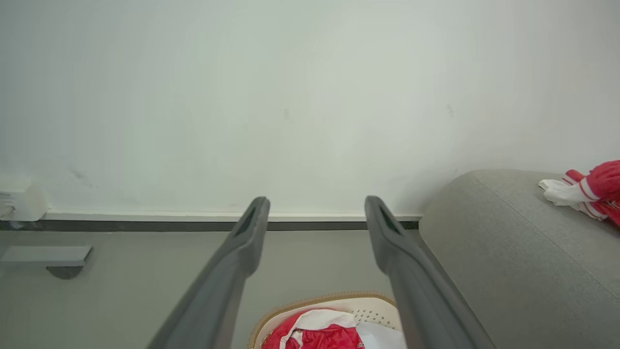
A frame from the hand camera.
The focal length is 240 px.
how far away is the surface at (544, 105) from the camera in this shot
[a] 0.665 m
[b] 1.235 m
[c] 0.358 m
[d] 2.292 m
a
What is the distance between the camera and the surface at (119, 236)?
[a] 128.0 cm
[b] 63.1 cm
b
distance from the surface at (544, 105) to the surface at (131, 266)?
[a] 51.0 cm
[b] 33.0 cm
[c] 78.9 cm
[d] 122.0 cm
d
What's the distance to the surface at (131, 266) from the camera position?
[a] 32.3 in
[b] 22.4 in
b
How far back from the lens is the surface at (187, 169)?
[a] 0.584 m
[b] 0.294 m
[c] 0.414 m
a
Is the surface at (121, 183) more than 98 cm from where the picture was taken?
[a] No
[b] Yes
a
